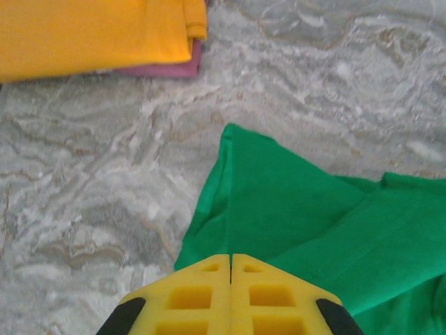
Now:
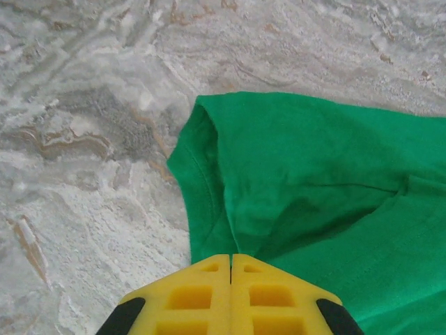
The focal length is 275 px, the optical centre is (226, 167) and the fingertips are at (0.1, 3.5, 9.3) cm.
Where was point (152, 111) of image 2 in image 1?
[159, 219]
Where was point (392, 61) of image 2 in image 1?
[362, 154]
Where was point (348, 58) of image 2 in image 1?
[323, 156]
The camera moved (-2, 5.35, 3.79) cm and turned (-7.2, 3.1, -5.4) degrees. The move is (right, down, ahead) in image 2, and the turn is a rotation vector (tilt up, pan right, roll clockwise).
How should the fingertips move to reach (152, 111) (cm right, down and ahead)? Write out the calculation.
In image 1: (159, 219)
Lens distortion: small
With the camera's turn undone = (159, 219) rotated by (7.2, -3.1, 5.4) degrees = (141, 177)
Parallax in y = 177 - 111 = 66 px
Pixels from centre = 177 - 167 = 10 px
Depth = (focal length * move down - pixels from centre * move ahead) / parallax = (275 * 5.35 - 10 * 3.79) / 66 = (1471.25 - 37.9) / 66 = 1433.35 / 66 = 21.7 cm
Right of the camera = (x - centre x) * depth / focal length = (152 - 226) * 21.7 / 275 = -5.8 cm
Down from the camera = (y - centre y) * depth / focal length = (111 - 167) * 21.7 / 275 = -4.4 cm
From the fingertips = (right, down, depth) - fingertips = (-5.8, -4.4, 21.7) - (0.1, 3.5, 9.3) = (-5.9, -7.9, 12.4) cm
Between the fingers? no
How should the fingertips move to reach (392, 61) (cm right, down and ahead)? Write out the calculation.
In image 1: (362, 154)
Lens distortion: small
With the camera's turn undone = (362, 154) rotated by (7.2, -3.1, 5.4) degrees = (348, 132)
Parallax in y = 132 - 61 = 71 px
Pixels from centre = 132 - 167 = -35 px
Depth = (focal length * move down - pixels from centre * move ahead) / parallax = (275 * 5.35 - (-35) * 3.79) / 71 = (1471.25 - (-132.65)) / 71 = 1603.9 / 71 = 22.6 cm
Right of the camera ~ 13.9 cm
Down from the camera ~ -8.9 cm
From the fingertips = (right, down, depth) - fingertips = (13.9, -8.9, 22.6) - (0.1, 3.5, 9.3) = (13.8, -12.4, 13.3) cm
Between the fingers? no
